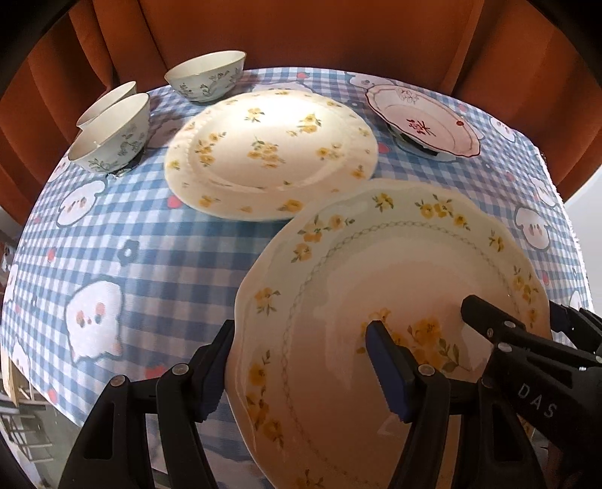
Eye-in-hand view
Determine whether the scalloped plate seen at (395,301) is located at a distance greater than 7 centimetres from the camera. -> yes
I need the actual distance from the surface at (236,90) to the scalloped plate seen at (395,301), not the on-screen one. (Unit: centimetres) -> 38.6 centimetres
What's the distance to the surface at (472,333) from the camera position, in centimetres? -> 11.9 centimetres
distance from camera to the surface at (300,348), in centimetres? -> 11.3 centimetres
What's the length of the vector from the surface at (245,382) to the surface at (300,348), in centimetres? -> 3.5 centimetres
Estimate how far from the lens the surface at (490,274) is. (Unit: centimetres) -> 12.6 centimetres
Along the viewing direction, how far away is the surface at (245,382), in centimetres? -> 8.8 centimetres
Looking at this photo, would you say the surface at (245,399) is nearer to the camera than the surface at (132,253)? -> yes
